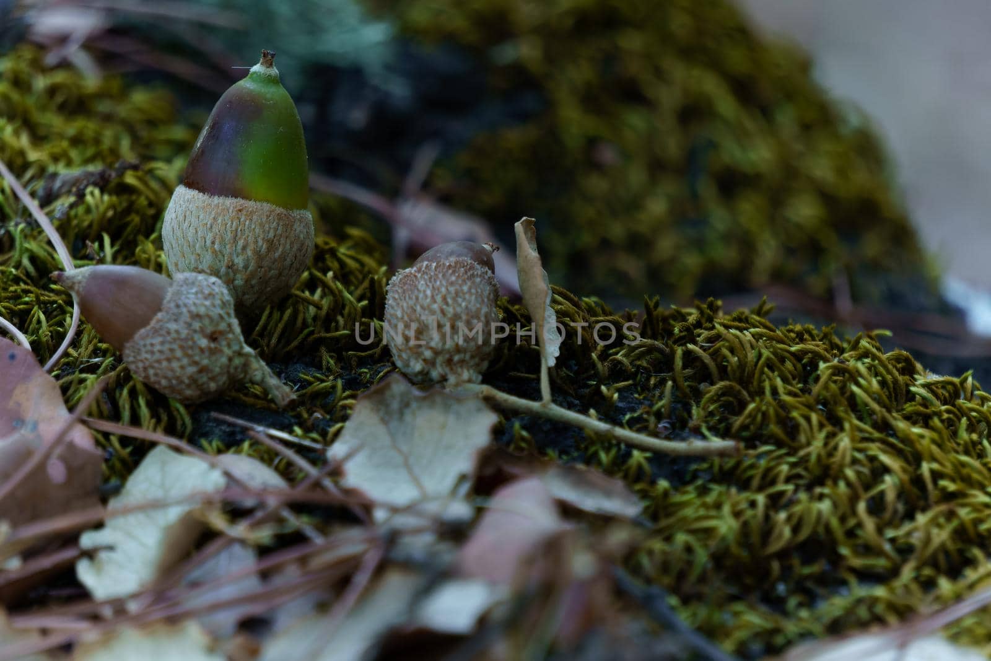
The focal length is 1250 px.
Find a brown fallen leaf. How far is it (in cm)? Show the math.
Location: (536, 299)
Endpoints: (524, 218), (548, 401)
Apparent span = √((548 − 524)² + (401 − 218)²) = 185 px
True span ≈ 2.2 cm
Depth = focal length × true span / apparent span = 1250 × 2.2 / 185 = 14.9 cm
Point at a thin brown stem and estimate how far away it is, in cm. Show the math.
Location: (606, 427)
Endpoints: (461, 388), (738, 453)
Apparent span = √((738 − 461)² + (453 − 388)²) = 285 px
True span ≈ 3.4 cm
Depth = focal length × true span / apparent span = 1250 × 3.4 / 285 = 14.9 cm
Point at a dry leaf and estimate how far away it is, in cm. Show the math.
Location: (410, 444)
Endpoints: (331, 460), (495, 418)
Apparent span = √((495 − 331)² + (460 − 418)²) = 169 px
True span ≈ 1.9 cm
Depth = focal length × true span / apparent span = 1250 × 1.9 / 169 = 14.1 cm
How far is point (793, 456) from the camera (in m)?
0.149
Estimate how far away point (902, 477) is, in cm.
14.5
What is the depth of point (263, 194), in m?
0.161
